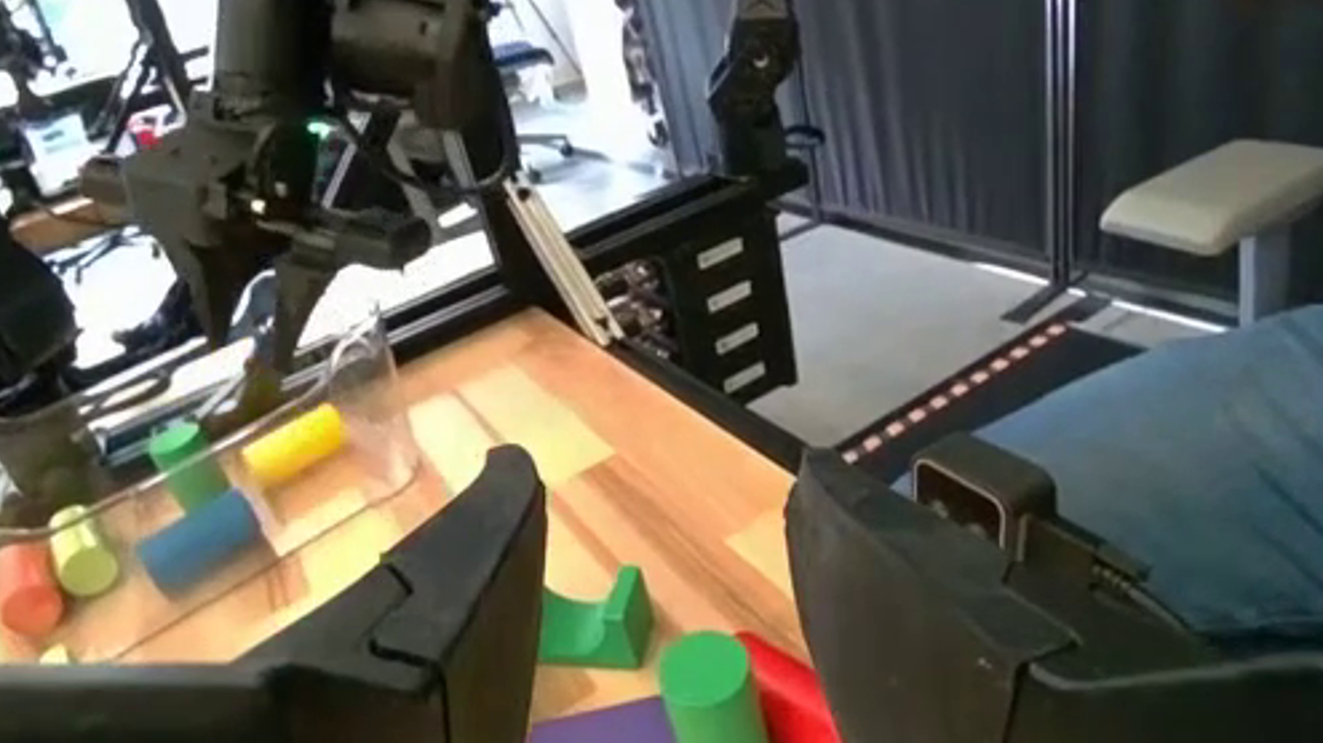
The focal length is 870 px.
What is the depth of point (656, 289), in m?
0.730
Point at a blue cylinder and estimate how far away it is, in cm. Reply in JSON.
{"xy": [209, 538], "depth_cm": 45.3}
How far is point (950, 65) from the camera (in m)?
2.103
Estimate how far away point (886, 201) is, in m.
2.515
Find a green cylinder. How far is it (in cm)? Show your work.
Position in the image: (709, 688)
Edges: (678, 737), (761, 717)
Span in pixels = sqrt((761 - 678)^2 + (737 - 717)^2) = 85 px
Real span ≈ 2.6 cm
Distance = focal length * real span / span in pixels = 870 * 2.6 / 85 = 26.6 cm
